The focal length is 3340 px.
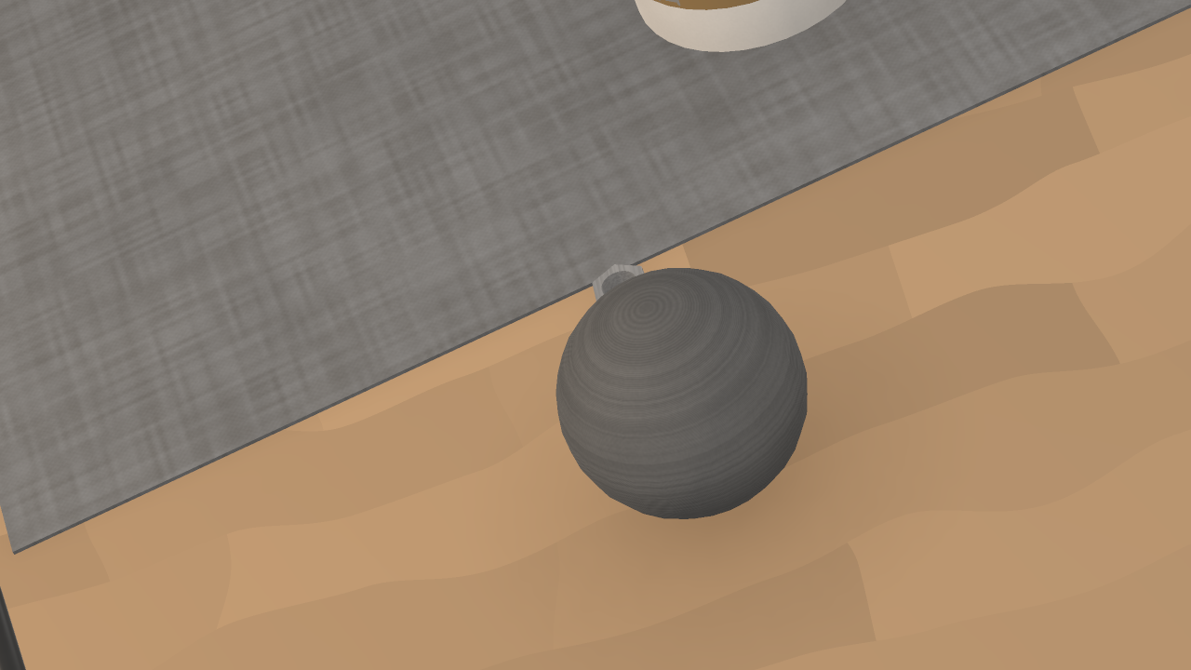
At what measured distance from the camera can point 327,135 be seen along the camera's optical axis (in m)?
0.899

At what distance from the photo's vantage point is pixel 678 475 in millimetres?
731

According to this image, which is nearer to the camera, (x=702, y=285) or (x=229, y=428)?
(x=702, y=285)

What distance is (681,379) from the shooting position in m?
0.725

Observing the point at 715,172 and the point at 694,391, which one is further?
the point at 715,172

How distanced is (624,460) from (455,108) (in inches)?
7.33

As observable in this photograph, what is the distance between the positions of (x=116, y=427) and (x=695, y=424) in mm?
186

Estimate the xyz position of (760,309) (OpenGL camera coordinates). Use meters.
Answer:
(0.037, 0.006, -0.741)

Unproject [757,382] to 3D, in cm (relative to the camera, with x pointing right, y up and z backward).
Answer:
(3.6, -1.0, -73.0)

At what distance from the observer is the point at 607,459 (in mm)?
736

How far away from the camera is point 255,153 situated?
0.903 m

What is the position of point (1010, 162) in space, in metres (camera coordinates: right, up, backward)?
(0.101, 0.042, -0.814)

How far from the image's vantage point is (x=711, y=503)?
740 mm

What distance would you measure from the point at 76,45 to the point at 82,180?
0.061m

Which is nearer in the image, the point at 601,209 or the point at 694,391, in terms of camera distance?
the point at 694,391

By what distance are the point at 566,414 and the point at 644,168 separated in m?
0.125

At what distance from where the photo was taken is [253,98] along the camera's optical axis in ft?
3.019

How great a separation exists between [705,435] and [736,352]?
19 mm

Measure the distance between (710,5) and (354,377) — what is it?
135mm

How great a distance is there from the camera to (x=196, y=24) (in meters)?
0.951

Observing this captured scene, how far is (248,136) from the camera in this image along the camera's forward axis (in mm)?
909
